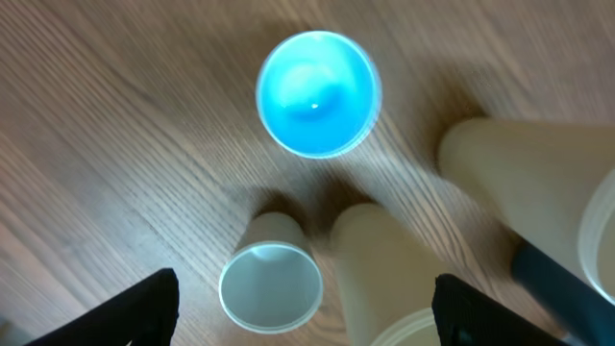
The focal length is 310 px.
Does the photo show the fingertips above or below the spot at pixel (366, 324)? In the photo, the fingertips are above the spot at pixel (366, 324).
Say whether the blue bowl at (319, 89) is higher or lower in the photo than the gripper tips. In the photo, the blue bowl at (319, 89) appears higher than the gripper tips.
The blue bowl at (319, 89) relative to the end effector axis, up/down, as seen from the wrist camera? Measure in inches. A correction of 0.7 in up.
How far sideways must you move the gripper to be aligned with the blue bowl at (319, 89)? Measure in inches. Maybe 0.4 in right.
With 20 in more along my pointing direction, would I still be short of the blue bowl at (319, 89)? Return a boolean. false
